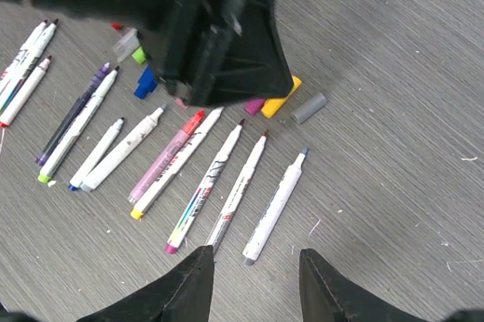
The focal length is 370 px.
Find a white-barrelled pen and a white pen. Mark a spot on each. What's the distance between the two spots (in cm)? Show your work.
White-barrelled pen: at (99, 152), depth: about 34.4 cm
White pen: at (267, 223), depth: about 31.0 cm
Difference in the image plane: about 17.1 cm
Depth difference = 34.4 - 31.0 = 3.4 cm
Total distance = sqrt(difference in the image plane^2 + depth difference^2) = sqrt(17.1^2 + 3.4^2) = 17.4 cm
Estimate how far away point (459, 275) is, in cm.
28.8
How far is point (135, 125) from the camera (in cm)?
34.8
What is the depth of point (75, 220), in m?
0.35
